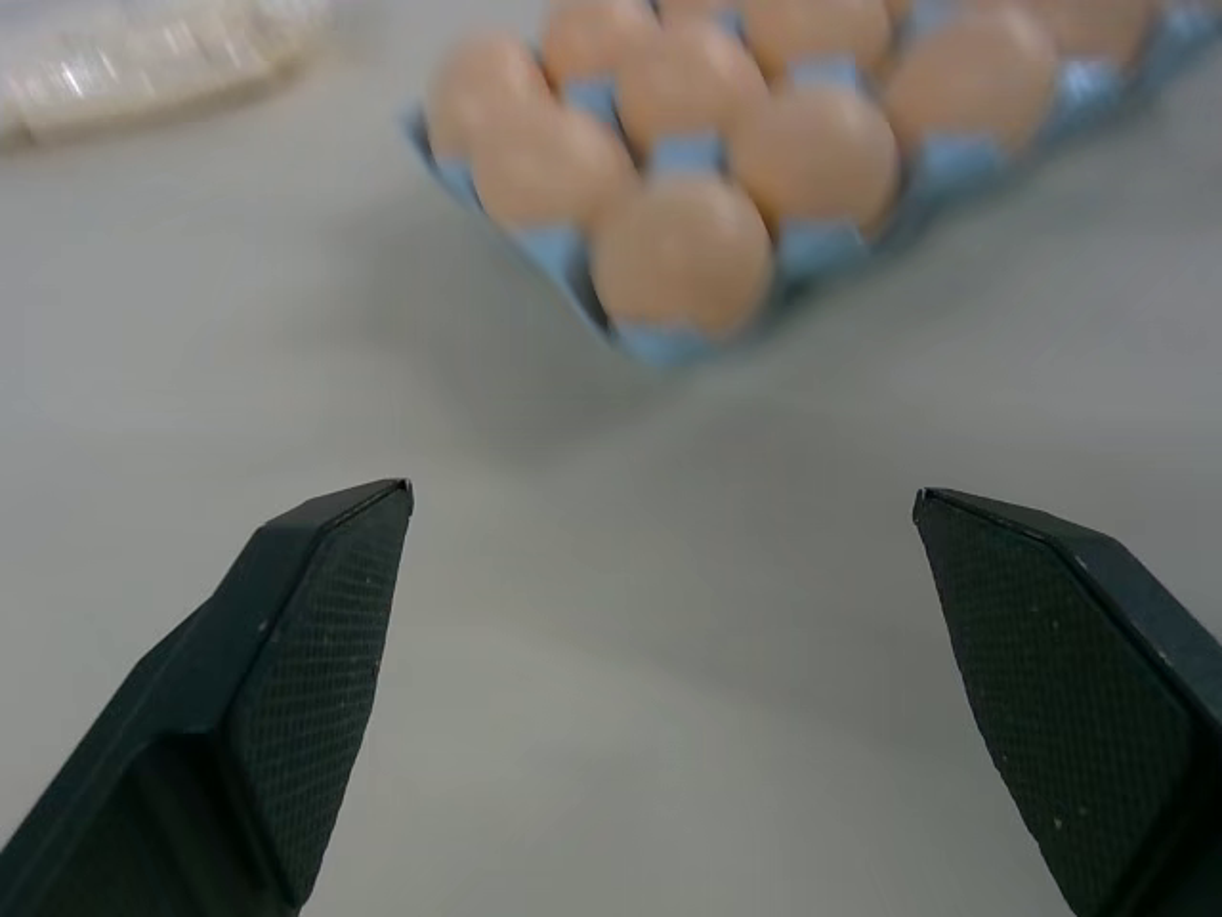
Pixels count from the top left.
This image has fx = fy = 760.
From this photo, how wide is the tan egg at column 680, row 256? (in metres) roughly 0.045 m
